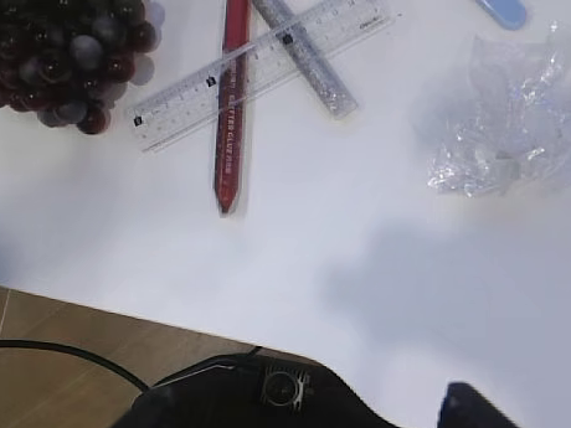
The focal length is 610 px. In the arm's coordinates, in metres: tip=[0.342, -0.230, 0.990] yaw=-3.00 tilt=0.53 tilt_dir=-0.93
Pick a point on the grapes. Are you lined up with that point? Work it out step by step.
Grapes: pixel (60, 63)
Spot straight below the gripper: (401, 332)
Gap right in the image ≈ -0.183 m
Gap up in the image ≈ 0.148 m
Image right, in the arm's axes = (cos(yaw), sin(yaw)) = (cos(-3.00), sin(-3.00)) = (-0.990, -0.141)
Image up, in the arm's axes = (-sin(yaw), cos(yaw)) = (0.141, -0.990)
Move = gap right × image right + gap up × image up = -0.183 × (-0.990, -0.141) + 0.148 × (0.141, -0.990) = (0.202, -0.121) m
Goal = tip + move = (0.342, -0.230) + (0.202, -0.121) = (0.544, -0.351) m
Distance to move = √(0.202² + (-0.121)²) = 0.235 m
Lined up (within 0.02 m)? 0.235 ≥ 0.02, so no
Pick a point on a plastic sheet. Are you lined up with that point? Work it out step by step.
Plastic sheet: pixel (512, 118)
Spot straight below the gripper: (401, 332)
Gap right in the image ≈ 0.055 m
Gap up in the image ≈ 0.103 m
Image right, in the arm's axes = (cos(yaw), sin(yaw)) = (cos(-3.00), sin(-3.00)) = (-0.990, -0.141)
Image up, in the arm's axes = (-sin(yaw), cos(yaw)) = (0.141, -0.990)
Move = gap right × image right + gap up × image up = 0.055 × (-0.990, -0.141) + 0.103 × (0.141, -0.990) = (-0.040, -0.110) m
Goal = tip + move = (0.342, -0.230) + (-0.040, -0.110) = (0.302, -0.340) m
Distance to move = √((-0.040)² + (-0.110)²) = 0.117 m
Lined up (within 0.02 m)? 0.117 ≥ 0.02, so no
